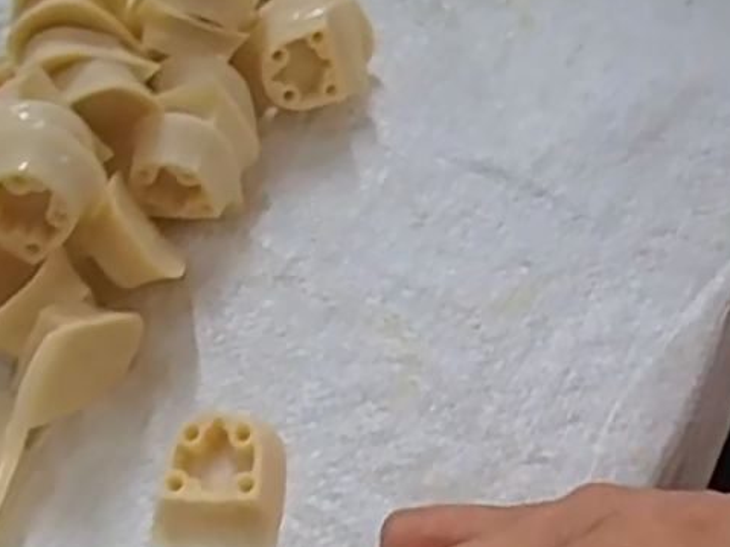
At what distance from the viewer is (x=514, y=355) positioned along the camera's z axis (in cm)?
33.1

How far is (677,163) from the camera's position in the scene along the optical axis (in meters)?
0.38

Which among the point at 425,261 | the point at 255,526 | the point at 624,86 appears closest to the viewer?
the point at 255,526

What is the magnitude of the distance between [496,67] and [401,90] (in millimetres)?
42

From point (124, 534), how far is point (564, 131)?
0.22 m

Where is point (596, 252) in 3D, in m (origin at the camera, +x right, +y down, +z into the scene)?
(0.083, -0.008, 0.354)

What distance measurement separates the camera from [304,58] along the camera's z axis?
1.216 feet

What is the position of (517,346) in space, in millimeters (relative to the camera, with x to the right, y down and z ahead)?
(52, 25, 333)

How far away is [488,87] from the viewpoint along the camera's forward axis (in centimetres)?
40.7

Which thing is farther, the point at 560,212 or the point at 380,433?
the point at 560,212

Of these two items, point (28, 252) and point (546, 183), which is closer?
point (28, 252)

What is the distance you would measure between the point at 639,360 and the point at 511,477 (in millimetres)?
61

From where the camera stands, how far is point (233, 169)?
35.4 cm

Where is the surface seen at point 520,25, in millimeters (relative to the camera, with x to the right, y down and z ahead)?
(67, -108, 427)

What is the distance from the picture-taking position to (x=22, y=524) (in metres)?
0.30

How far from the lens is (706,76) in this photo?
1.314 ft

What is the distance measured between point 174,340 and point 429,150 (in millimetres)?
126

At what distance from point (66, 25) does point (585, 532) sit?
0.24 meters

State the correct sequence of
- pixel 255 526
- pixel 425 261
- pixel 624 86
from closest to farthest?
1. pixel 255 526
2. pixel 425 261
3. pixel 624 86

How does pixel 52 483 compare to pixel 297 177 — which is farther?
pixel 297 177

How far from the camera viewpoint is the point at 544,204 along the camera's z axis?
367 millimetres

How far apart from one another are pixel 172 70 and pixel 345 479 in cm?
16.5

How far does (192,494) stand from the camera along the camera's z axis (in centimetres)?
29.0
